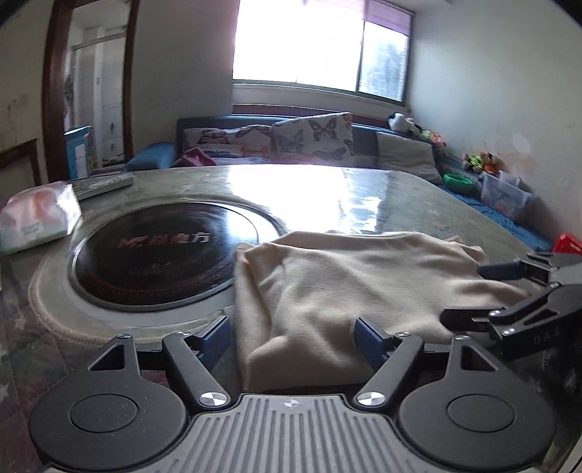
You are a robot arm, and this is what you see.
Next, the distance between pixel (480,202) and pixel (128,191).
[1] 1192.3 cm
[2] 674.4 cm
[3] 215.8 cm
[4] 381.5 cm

3

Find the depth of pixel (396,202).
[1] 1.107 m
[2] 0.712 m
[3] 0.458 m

3

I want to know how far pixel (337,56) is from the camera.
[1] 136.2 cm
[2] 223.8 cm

2

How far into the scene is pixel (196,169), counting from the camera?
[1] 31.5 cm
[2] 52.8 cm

2

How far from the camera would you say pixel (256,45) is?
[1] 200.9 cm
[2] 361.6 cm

1

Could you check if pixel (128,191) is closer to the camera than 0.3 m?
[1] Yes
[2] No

2

